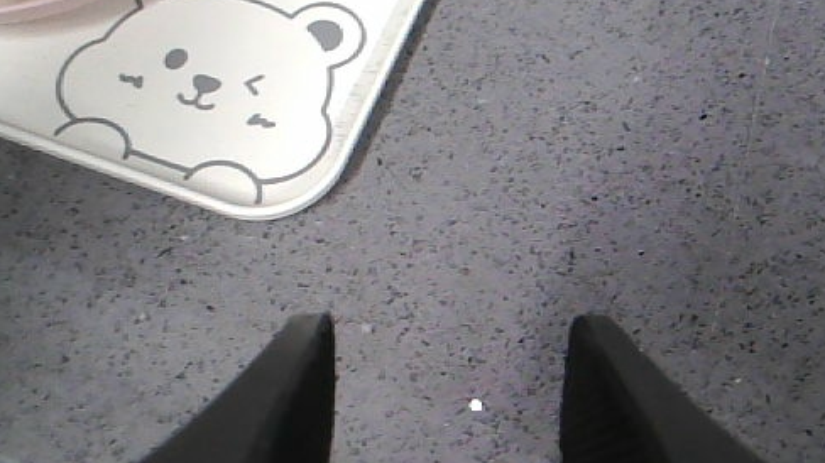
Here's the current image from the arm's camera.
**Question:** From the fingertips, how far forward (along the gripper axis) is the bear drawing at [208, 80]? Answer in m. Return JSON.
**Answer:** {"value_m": 0.235}

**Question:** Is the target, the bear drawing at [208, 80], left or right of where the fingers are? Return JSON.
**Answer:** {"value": "left"}

